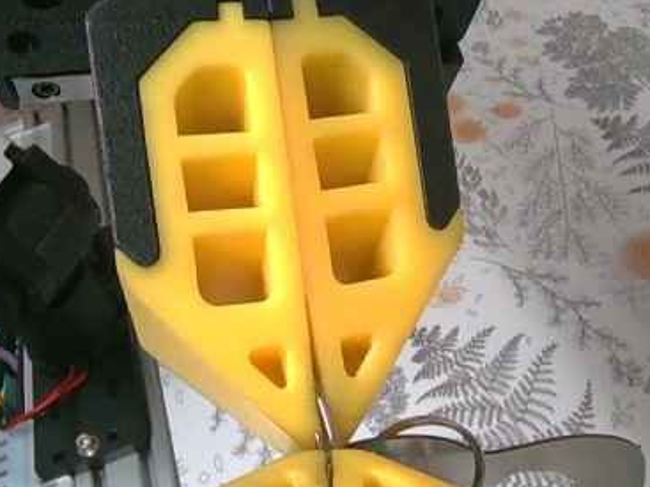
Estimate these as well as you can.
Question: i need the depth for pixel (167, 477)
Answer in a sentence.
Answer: Pixel (167, 477) sits about 40.5 cm away.

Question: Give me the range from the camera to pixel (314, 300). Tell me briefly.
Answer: Close to 10.0 cm.

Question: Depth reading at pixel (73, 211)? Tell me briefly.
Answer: Estimated at 39.8 cm.

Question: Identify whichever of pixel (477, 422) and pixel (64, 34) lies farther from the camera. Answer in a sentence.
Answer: I'd go with pixel (477, 422).

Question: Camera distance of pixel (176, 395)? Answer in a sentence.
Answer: The camera is 44.1 cm from pixel (176, 395).

